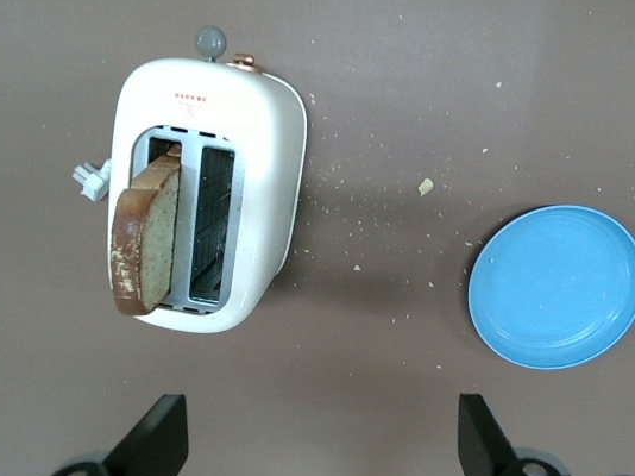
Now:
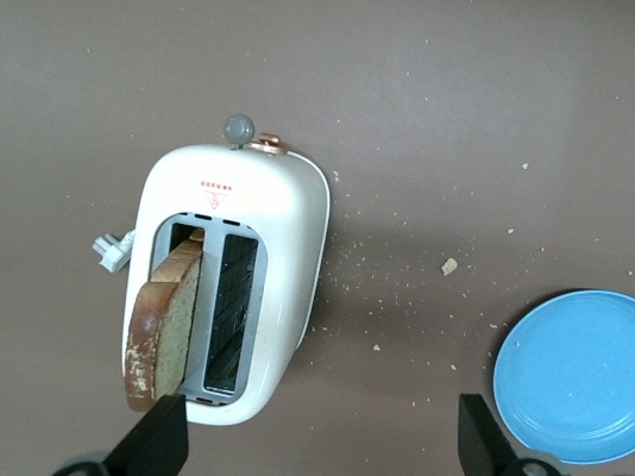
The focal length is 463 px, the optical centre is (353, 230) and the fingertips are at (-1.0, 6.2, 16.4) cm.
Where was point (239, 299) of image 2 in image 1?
[221, 220]
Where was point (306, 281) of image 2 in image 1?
[285, 198]
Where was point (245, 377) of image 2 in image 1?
[228, 286]
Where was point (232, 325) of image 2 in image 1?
[215, 246]
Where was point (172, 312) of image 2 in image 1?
[153, 218]
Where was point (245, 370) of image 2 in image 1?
[228, 280]
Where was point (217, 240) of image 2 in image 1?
[194, 153]
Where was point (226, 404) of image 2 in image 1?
[211, 312]
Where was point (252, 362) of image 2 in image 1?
[234, 271]
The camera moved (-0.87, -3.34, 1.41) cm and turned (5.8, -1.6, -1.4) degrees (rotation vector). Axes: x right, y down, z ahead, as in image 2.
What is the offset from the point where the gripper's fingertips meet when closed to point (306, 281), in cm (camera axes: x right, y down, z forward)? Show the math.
Match in image 1: (285, 198)
Lens distortion: small
With the camera's turn undone = (285, 198) rotated by (-5.8, 1.6, 1.4) degrees = (299, 243)
Shift in y = 243 - 281 = -38 px
Pixels from centre = 243 - 230 = 13 px
Depth = (focal length * move down - pixels from centre * move ahead) / shift = (463 * (-3.34) - 13 * 1.41) / (-38) = (-1546.42 - 18.33) / (-38) = -1564.75 / (-38) = 41.2 cm
Right of the camera = (x - centre x) * depth / focal length = (306 - 353) * 41.2 / 463 = -4.2 cm
Down from the camera = (y - centre y) * depth / focal length = (281 - 230) * 41.2 / 463 = 4.5 cm
From the fingertips = (right, down, depth) - fingertips = (-4.2, 4.5, 41.2) - (-1.0, 6.2, 16.4) = (-3.2, -1.7, 24.8) cm
If I closed now, would that point be between the fingertips? no
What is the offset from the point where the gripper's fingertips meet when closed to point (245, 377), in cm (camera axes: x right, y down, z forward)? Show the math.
Match in image 1: (228, 286)
Lens distortion: small
With the camera's turn undone = (228, 286) rotated by (-5.8, 1.6, 1.4) degrees = (238, 331)
Shift in y = 331 - 377 = -46 px
Pixels from centre = 331 - 230 = 101 px
Depth = (focal length * move down - pixels from centre * move ahead) / shift = (463 * (-3.34) - 101 * 1.41) / (-46) = (-1546.42 - 142.41) / (-46) = -1688.83 / (-46) = 36.7 cm
Right of the camera ~ -8.6 cm
Down from the camera ~ 11.8 cm
From the fingertips = (right, down, depth) - fingertips = (-8.6, 11.8, 36.7) - (-1.0, 6.2, 16.4) = (-7.6, 5.6, 20.3) cm
If I closed now, would that point be between the fingertips? no
